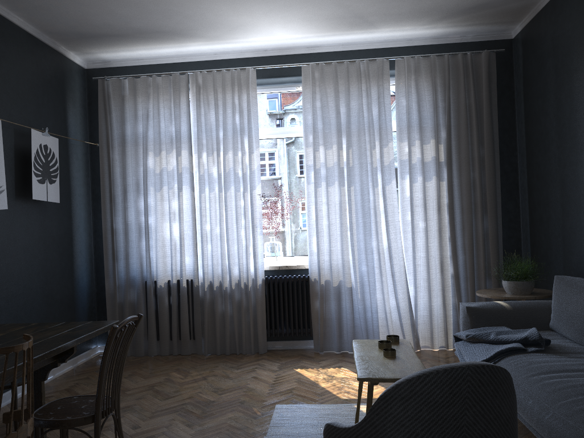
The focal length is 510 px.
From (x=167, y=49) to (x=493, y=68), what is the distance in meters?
3.13

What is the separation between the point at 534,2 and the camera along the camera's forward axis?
4226 mm

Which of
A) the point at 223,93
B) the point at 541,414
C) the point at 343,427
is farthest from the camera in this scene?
the point at 223,93

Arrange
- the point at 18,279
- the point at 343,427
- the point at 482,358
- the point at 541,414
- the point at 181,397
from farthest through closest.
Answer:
the point at 18,279 > the point at 181,397 > the point at 482,358 > the point at 541,414 > the point at 343,427

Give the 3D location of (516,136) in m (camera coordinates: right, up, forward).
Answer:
(2.17, 0.88, 4.90)

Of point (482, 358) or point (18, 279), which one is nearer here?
point (482, 358)

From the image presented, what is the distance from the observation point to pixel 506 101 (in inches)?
193

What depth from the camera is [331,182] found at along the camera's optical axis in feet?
15.8

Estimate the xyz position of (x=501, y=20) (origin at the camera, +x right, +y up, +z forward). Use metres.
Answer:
(1.90, 1.87, 4.58)

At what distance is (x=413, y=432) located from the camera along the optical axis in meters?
1.40

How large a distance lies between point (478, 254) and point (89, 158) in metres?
4.00

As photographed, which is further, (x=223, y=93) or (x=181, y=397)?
(x=223, y=93)

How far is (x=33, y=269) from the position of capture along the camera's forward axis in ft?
13.7

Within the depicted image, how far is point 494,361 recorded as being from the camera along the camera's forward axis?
9.78ft

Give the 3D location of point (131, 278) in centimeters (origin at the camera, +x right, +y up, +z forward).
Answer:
(-160, -51, 505)

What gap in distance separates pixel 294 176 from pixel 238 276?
1.20m

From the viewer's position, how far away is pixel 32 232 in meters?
4.19

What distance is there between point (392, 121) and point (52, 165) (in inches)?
128

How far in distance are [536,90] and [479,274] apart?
5.60 ft

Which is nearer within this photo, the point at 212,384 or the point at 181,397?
the point at 181,397

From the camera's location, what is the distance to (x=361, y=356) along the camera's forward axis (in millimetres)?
2531

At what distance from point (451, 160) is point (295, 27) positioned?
6.18 ft

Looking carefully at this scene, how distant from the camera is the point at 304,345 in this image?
16.6 ft
